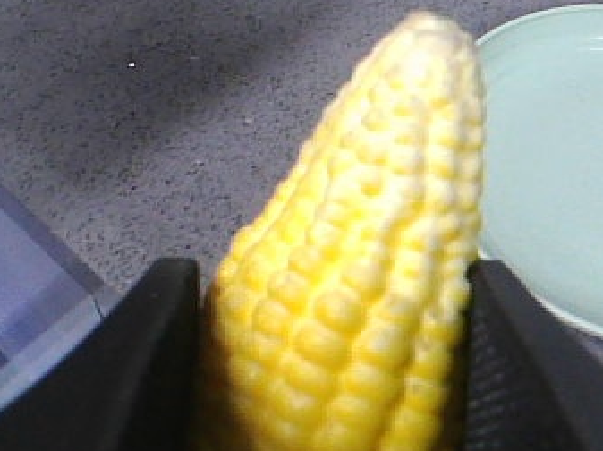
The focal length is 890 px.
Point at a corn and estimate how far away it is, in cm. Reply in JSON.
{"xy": [326, 416], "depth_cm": 10.0}
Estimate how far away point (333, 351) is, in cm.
10.2
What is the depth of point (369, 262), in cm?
10.4
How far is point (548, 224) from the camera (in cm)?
40.2
